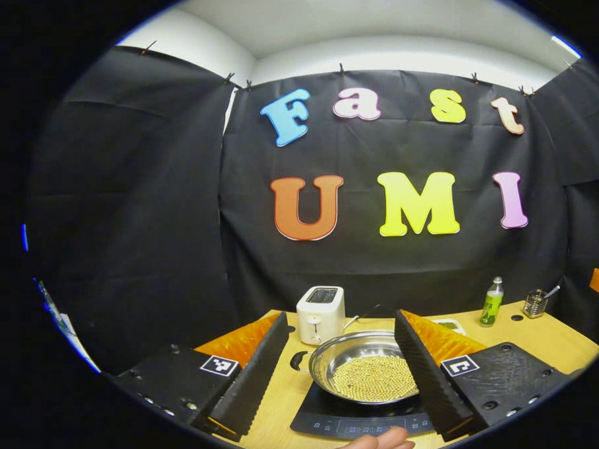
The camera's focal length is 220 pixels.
Between the white toaster at pixel <320, 313> and the steel pot at pixel <349, 348>, what's the distance?
A. 107 millimeters
B. 159 millimeters
C. 48 millimeters
D. 71 millimeters
B. 159 millimeters
Compute the depth of the white toaster at pixel <320, 313> in camera coordinates.
A. 1078 millimeters
B. 523 millimeters
C. 123 millimeters
D. 254 millimeters
B. 523 millimeters
camera to the steel pot at pixel <349, 348> distance pls
A. 793 millimeters
B. 375 millimeters
B. 375 millimeters
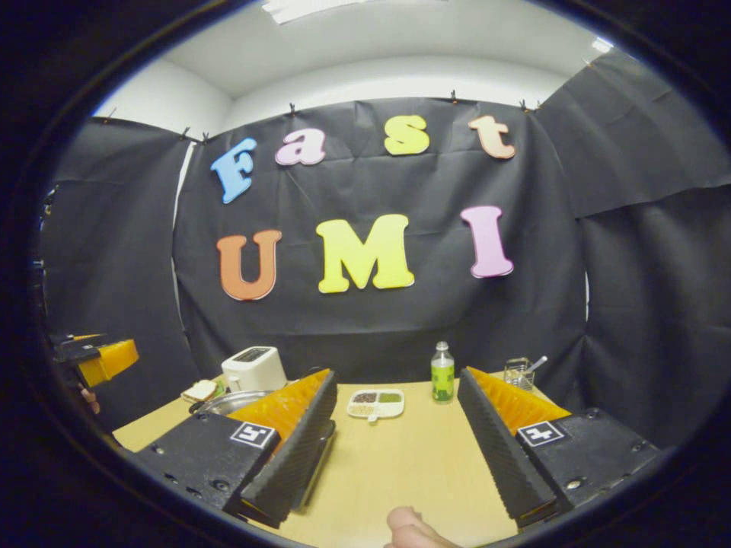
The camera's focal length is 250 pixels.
Between the sandwich plate at pixel <202, 390> and the wooden table at pixel <400, 464>, what's the distance?
A. 383 millimeters
B. 622 millimeters
B. 622 millimeters
Compute the depth of the green bottle at pixel <442, 371> in camera coordinates.
A. 136 millimeters
B. 219 millimeters
C. 568 millimeters
D. 352 millimeters
C. 568 millimeters
camera to the spot at pixel <470, 460> distance pls
A. 315 millimeters
B. 156 millimeters
C. 635 millimeters
D. 78 millimeters
A. 315 millimeters
